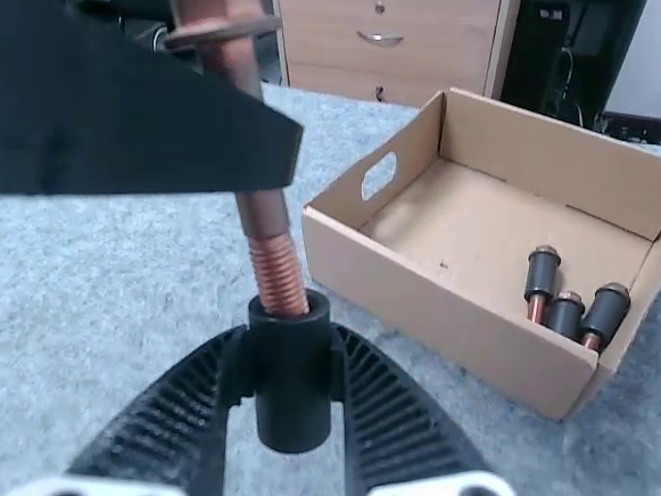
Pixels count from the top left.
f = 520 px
Operator: Distance of the point at 620,255 from the lens in cm?
Robot: 35.7
Operator: Estimate the real-world distance between the point at 538,287 and the point at 620,255. (in cm)
Robot: 7.6
Operator: how far is the point at 40,449 from the point at 388,430 in real life
(in cm)
Robot: 28.3
